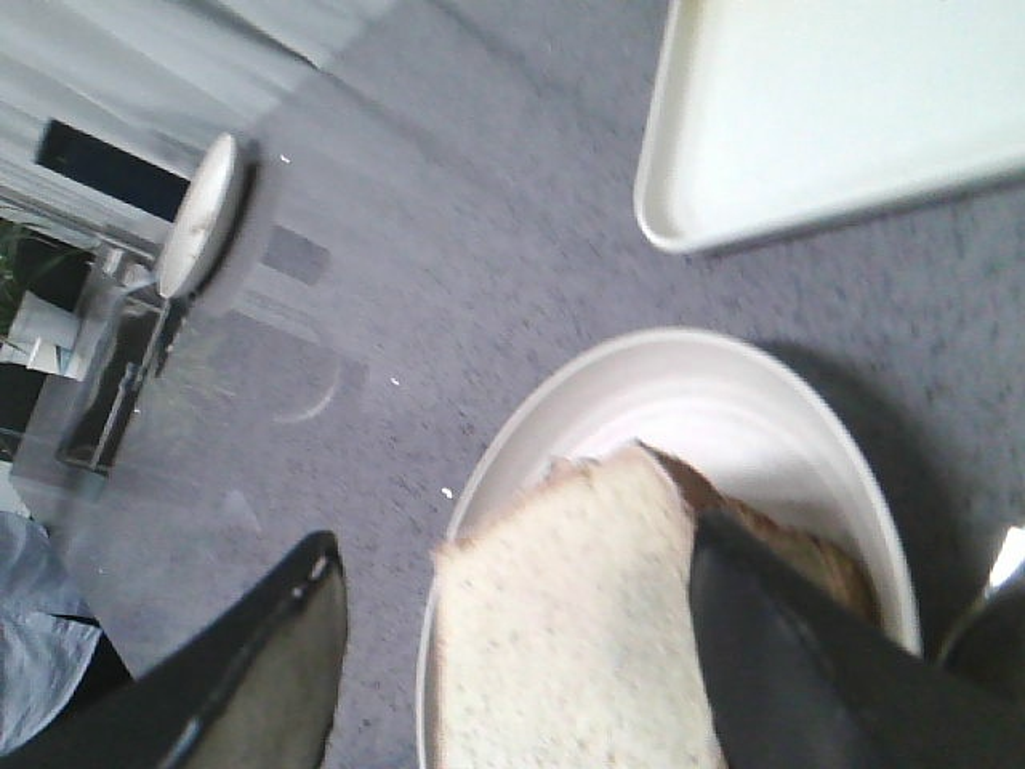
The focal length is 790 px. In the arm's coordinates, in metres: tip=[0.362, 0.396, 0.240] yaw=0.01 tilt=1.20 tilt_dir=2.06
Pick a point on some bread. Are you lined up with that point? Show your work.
Bread: pixel (567, 656)
Going straight down, the gripper lands at: (962, 705)
Offset right in the picture ≈ -0.075 m
Offset up in the picture ≈ 0.019 m
Picture right, in the arm's axes = (cos(yaw), sin(yaw)) = (cos(0.01), sin(0.01)) = (1.000, 0.010)
Picture up, in the arm's axes = (-sin(yaw), cos(yaw)) = (-0.010, 1.000)
Move = offset right * picture right + offset up * picture up = -0.075 * (1.000, 0.010) + 0.019 * (-0.010, 1.000) = (-0.075, 0.018) m
Goal = tip + move = (0.362, 0.396) + (-0.075, 0.018) = (0.287, 0.414) m
Length of the move = sqrt((-0.075)^2 + 0.018^2) = 0.077 m
Lined up (within 0.02 m)? 0.077 >= 0.02, so no
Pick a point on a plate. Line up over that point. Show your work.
Plate: pixel (702, 396)
Going straight down, the gripper lands at: (962, 705)
Offset right in the picture ≈ -0.046 m
Offset up in the picture ≈ 0.103 m
Picture right, in the arm's axes = (cos(yaw), sin(yaw)) = (cos(0.01), sin(0.01)) = (1.000, 0.010)
Picture up, in the arm's axes = (-sin(yaw), cos(yaw)) = (-0.010, 1.000)
Move = offset right * picture right + offset up * picture up = -0.046 * (1.000, 0.010) + 0.103 * (-0.010, 1.000) = (-0.047, 0.103) m
Goal = tip + move = (0.362, 0.396) + (-0.047, 0.103) = (0.315, 0.499) m
Length of the move = sqrt((-0.047)^2 + 0.103^2) = 0.113 m
Already lined up (within 0.02 m)? 0.113 >= 0.02, so no
